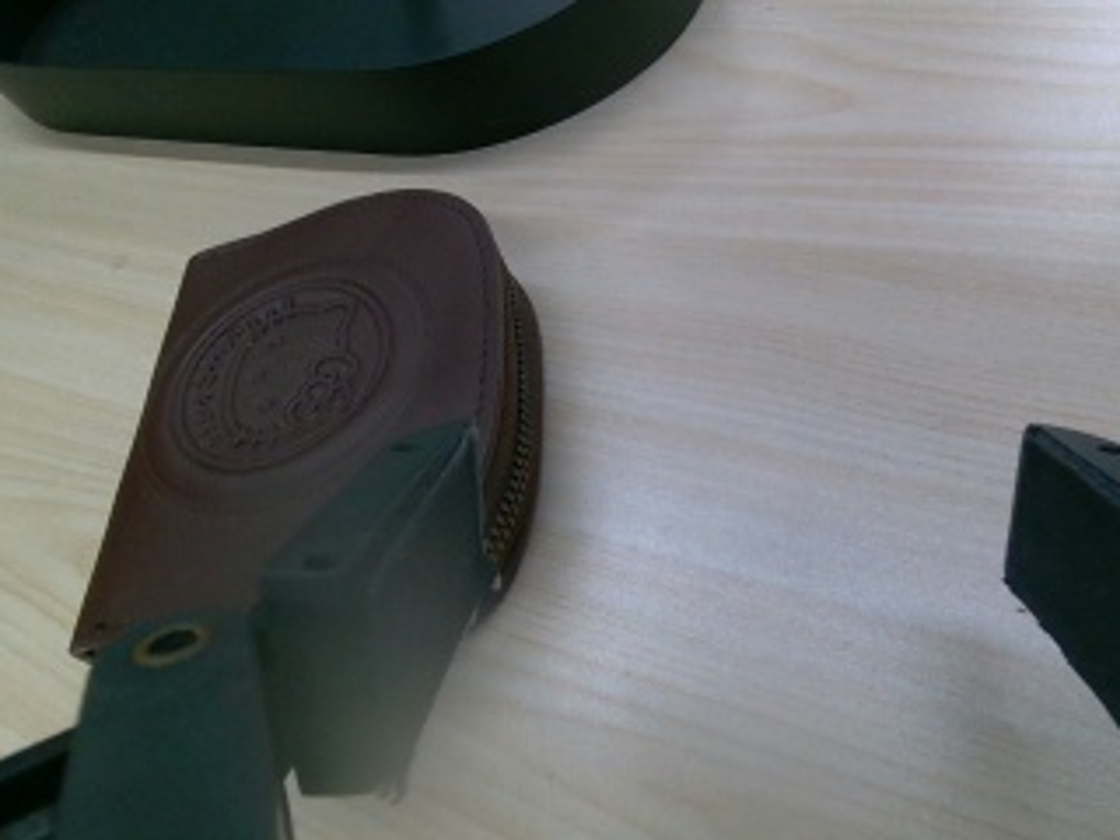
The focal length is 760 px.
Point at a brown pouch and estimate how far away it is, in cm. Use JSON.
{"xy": [351, 341], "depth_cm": 15.7}
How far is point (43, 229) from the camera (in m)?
0.25
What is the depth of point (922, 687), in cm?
12.9
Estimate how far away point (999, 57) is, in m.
0.20
